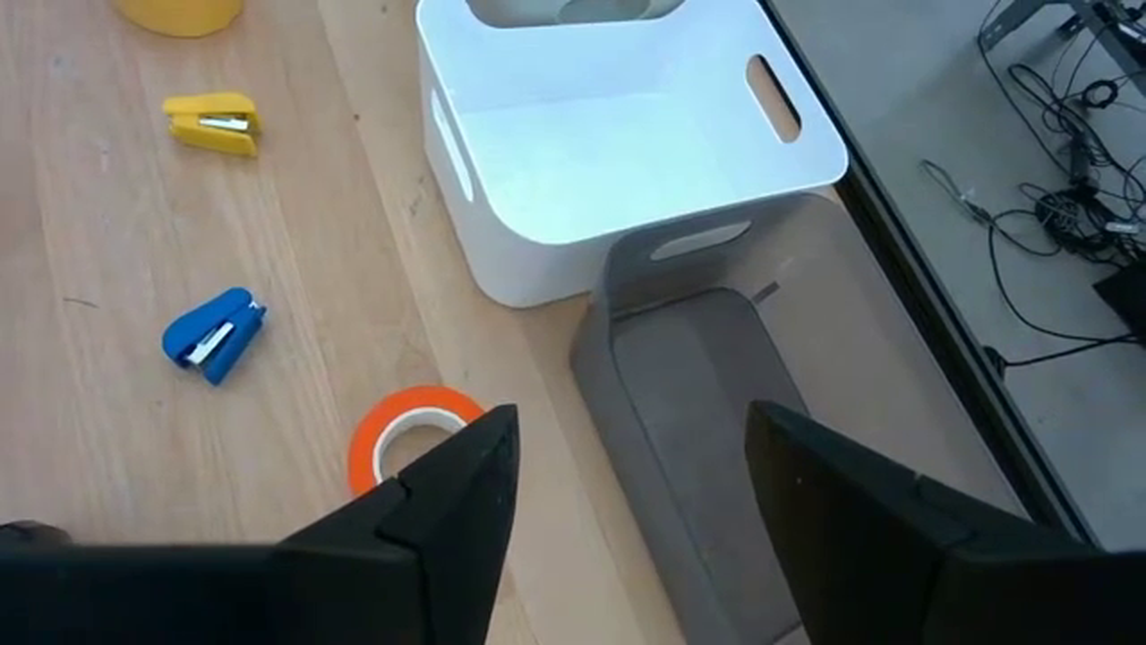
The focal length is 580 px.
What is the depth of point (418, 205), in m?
0.306
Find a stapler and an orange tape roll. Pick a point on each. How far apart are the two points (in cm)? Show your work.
Stapler: pixel (208, 334), depth ≈ 23.7 cm
Orange tape roll: pixel (436, 405), depth ≈ 24.5 cm
Offset across the image ≈ 9.7 cm
Depth offset = 24.5 - 23.7 = 0.8 cm
Straight-line distance = sqrt(offset across the image^2 + depth offset^2) = sqrt(9.7^2 + 0.8^2) = 9.7 cm
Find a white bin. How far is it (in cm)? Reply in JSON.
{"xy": [602, 135], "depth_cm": 35.7}
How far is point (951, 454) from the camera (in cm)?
26.4
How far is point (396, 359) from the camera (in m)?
0.272
